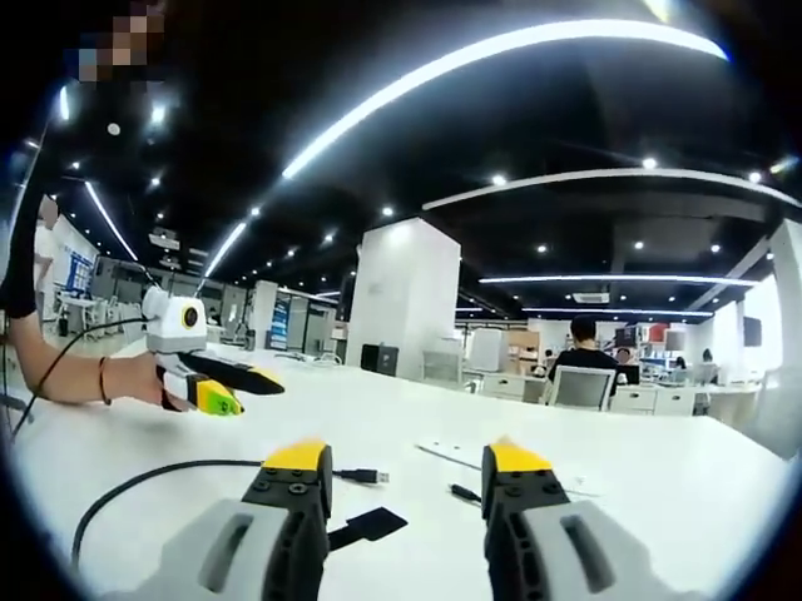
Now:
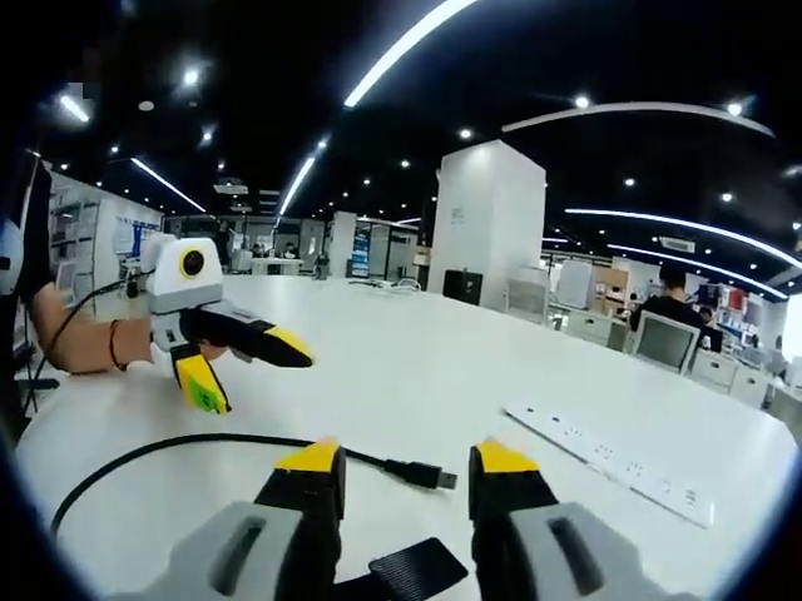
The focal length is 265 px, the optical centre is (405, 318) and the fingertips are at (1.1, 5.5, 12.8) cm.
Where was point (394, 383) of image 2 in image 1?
[334, 431]
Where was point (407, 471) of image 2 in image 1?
[355, 475]
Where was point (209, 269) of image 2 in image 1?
[200, 324]
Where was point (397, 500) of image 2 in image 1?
[354, 492]
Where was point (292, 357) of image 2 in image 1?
[270, 387]
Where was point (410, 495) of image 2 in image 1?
[361, 489]
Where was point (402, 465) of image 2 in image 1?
[351, 471]
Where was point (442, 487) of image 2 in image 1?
[381, 482]
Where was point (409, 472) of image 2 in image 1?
[356, 475]
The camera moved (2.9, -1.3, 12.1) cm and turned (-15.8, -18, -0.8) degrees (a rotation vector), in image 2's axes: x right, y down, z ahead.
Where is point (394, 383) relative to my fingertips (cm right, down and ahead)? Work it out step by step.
In image 1: (334, 431)
Lens distortion: too large to triangulate
Depth ≈ 32.2 cm
Right of the camera ≈ -1.4 cm
Down from the camera ≈ 8.1 cm
From the fingertips = (right, down, depth) - fingertips = (-1.4, 8.1, 32.2) - (1.1, 5.5, 12.8) = (-2.5, 2.6, 19.4) cm
Between the fingers? no
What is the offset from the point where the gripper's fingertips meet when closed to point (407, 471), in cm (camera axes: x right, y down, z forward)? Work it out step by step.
In image 1: (355, 475)
Lens distortion: too large to triangulate
Depth ≈ 16.1 cm
Right of the camera ≈ 0.2 cm
Down from the camera ≈ 10.5 cm
From the fingertips = (right, down, depth) - fingertips = (0.2, 10.5, 16.1) - (1.1, 5.5, 12.8) = (-0.9, 5.0, 3.3) cm
Between the fingers? no
